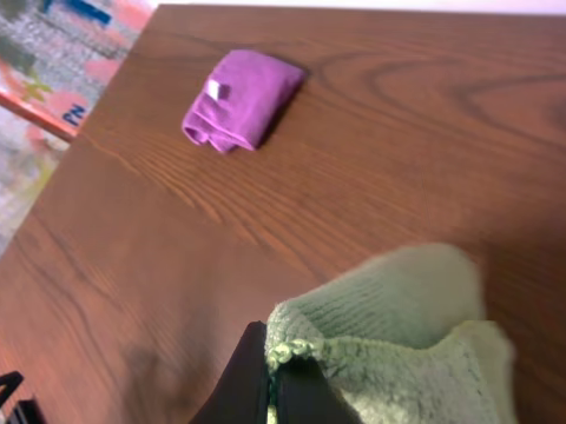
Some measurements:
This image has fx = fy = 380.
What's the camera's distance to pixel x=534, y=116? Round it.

The depth is 0.36 m.

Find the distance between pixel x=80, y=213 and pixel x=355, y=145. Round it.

0.52 m

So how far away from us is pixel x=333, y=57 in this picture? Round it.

Estimated at 0.52 m.

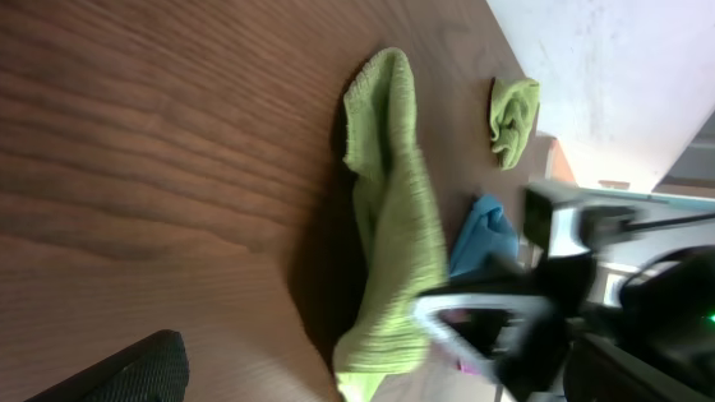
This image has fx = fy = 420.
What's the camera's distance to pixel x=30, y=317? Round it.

The depth is 0.17 m.

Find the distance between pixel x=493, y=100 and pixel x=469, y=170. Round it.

0.13 m

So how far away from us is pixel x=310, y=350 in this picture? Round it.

Estimated at 0.33 m.

